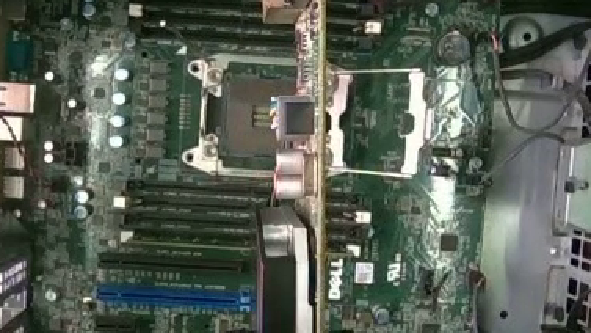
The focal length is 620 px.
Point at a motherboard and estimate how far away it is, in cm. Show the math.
Pixel: (163, 77)
Endpoints: (0, 191), (483, 191)
Apparent span = 483 - 0 = 483 px
Real span ≈ 30.3 cm
Distance from the camera = focal length * real span / apparent span = 620 * 30.3 / 483 = 38.9 cm
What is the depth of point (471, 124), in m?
0.393
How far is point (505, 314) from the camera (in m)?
0.415
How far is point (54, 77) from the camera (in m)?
0.383
